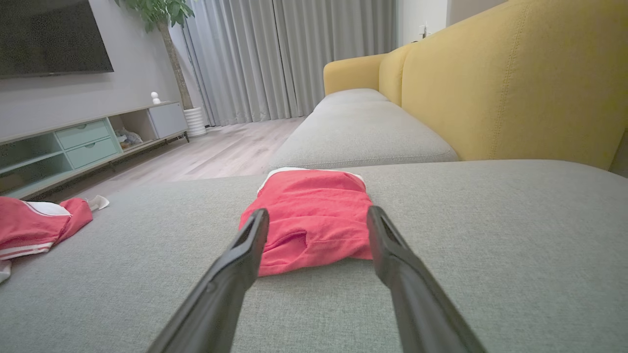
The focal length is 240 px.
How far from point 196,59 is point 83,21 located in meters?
1.71

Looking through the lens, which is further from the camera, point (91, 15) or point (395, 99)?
point (91, 15)

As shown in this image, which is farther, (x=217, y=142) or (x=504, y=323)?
(x=217, y=142)

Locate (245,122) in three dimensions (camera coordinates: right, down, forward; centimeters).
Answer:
(-114.5, -121.6, 398.4)

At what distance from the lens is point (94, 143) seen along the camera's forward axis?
1.91 meters

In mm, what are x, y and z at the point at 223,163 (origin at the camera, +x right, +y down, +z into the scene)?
(-755, -271, 2015)

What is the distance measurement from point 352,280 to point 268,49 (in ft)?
13.11

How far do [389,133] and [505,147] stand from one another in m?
0.30

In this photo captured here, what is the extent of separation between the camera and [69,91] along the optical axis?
2.03 metres

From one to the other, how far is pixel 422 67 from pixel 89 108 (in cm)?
286.5

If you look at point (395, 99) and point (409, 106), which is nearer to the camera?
point (409, 106)

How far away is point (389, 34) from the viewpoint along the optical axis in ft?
10.59

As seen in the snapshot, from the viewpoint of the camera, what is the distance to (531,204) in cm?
29.3

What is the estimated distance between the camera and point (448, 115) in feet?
2.51

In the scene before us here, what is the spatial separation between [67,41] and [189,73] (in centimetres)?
190.6

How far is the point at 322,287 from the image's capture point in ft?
0.74

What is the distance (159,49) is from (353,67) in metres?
2.53

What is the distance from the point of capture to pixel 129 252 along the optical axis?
1.033 ft

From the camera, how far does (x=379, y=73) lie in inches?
100.67

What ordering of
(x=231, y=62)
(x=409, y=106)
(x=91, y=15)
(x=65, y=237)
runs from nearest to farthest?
1. (x=65, y=237)
2. (x=409, y=106)
3. (x=91, y=15)
4. (x=231, y=62)

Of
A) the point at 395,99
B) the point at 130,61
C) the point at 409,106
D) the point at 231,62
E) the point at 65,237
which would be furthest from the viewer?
the point at 231,62

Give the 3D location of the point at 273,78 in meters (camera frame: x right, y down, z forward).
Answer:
(-0.627, -1.791, 3.644)

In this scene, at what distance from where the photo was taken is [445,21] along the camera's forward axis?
152.0 centimetres
